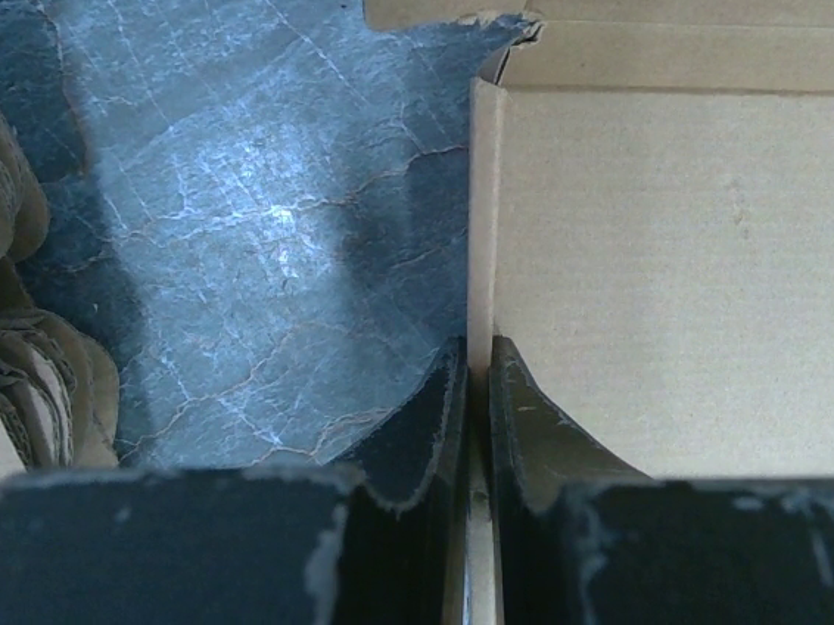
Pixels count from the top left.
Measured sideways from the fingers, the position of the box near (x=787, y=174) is 7.4 centimeters to the right.
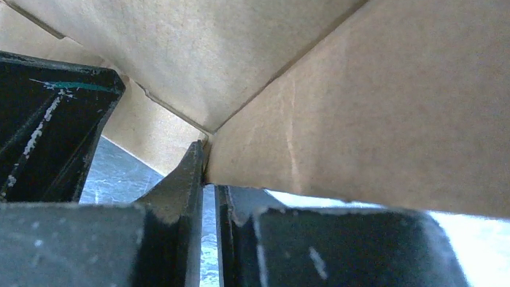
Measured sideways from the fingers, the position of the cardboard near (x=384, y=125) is 2.6 centimeters to the right.
